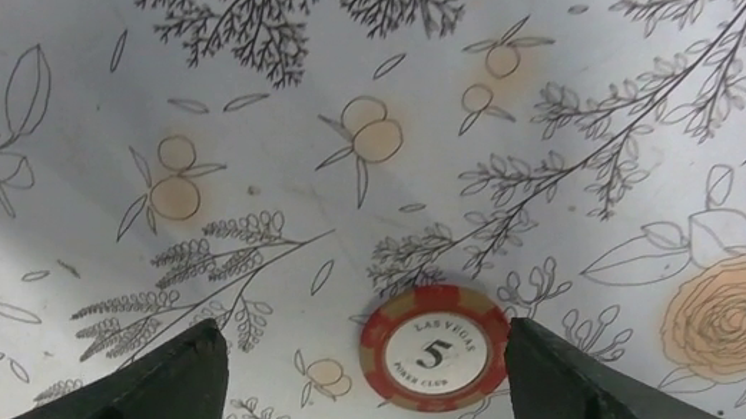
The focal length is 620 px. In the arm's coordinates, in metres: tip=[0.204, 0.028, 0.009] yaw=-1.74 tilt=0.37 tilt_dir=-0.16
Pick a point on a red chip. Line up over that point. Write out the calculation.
Red chip: pixel (433, 342)
Going straight down, the gripper lands at: (366, 317)
Offset right in the image ≈ 0.016 m
Offset up in the image ≈ -0.006 m
Image right, in the arm's axes = (cos(yaw), sin(yaw)) = (cos(-1.74), sin(-1.74)) = (-0.168, -0.986)
Image up, in the arm's axes = (-sin(yaw), cos(yaw)) = (0.986, -0.168)
Move = offset right × image right + offset up × image up = 0.016 × (-0.168, -0.986) + (-0.006) × (0.986, -0.168) = (-0.009, -0.015) m
New position = tip + move = (0.204, 0.028) + (-0.009, -0.015) = (0.195, 0.013) m
Distance to move = √((-0.009)² + (-0.015)²) = 0.017 m
Lined up already (within 0.02 m)? 0.017 < 0.02, so yes
